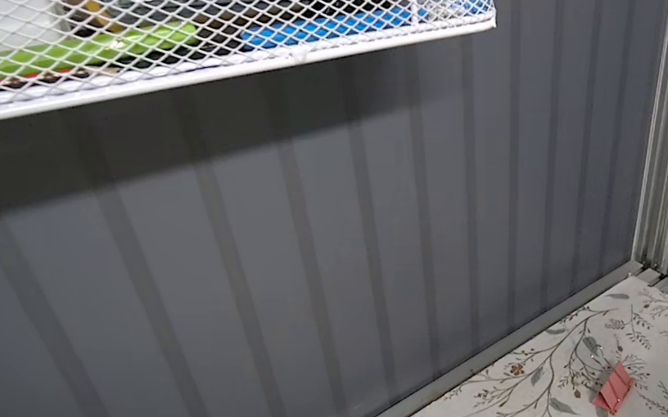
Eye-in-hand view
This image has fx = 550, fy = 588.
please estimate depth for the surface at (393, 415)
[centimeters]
Approximately 54.4cm.
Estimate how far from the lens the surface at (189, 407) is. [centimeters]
46.7cm, roughly.
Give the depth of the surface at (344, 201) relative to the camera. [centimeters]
The surface at (344, 201) sits about 47.0cm away.
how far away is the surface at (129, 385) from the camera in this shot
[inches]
Maybe 17.3in.
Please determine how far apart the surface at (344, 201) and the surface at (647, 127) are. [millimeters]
Approximately 429mm.
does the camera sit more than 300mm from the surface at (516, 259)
Yes.
